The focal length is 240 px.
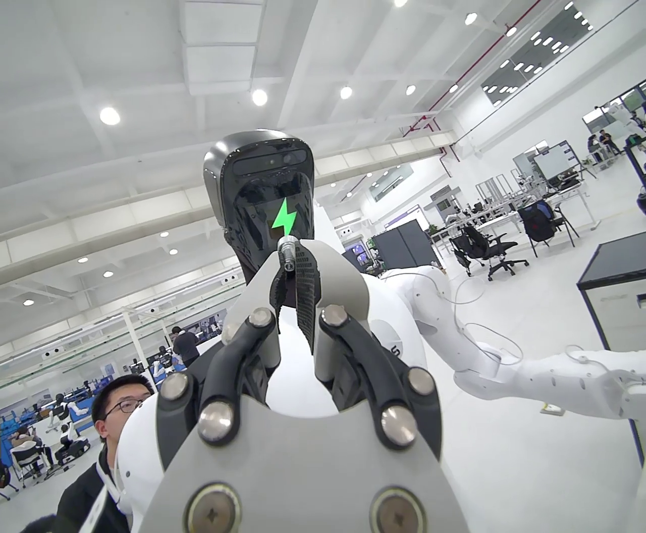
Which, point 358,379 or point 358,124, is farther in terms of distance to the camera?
point 358,124

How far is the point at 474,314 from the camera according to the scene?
9.891ft

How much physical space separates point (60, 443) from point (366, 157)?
889.1 centimetres

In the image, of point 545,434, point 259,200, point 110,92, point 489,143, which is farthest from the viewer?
point 489,143

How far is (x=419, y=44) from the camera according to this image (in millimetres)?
4297

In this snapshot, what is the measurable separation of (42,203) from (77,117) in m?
1.869

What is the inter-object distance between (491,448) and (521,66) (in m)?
7.679

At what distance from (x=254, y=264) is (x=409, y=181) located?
7.501m

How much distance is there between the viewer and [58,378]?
5.313m

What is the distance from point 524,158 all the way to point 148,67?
7240 mm

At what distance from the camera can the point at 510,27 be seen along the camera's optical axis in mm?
4410

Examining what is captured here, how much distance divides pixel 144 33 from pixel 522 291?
5.554m

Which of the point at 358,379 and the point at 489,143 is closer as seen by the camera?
the point at 358,379

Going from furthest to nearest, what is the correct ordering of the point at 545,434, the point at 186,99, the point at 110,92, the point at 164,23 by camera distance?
the point at 186,99
the point at 110,92
the point at 164,23
the point at 545,434

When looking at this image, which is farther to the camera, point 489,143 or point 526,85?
point 489,143

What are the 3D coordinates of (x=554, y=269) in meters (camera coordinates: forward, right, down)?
(2.898, 3.291, 0.141)

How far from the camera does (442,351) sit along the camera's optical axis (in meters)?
0.501

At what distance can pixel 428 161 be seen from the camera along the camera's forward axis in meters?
6.987

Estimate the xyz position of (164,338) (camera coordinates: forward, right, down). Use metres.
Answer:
(5.887, -3.442, 1.958)

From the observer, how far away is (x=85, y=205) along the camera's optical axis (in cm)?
436.2

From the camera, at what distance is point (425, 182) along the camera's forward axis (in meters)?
6.824

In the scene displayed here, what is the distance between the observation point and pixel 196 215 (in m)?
4.810

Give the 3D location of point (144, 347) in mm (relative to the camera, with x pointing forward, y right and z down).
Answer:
(5693, -3801, 2105)
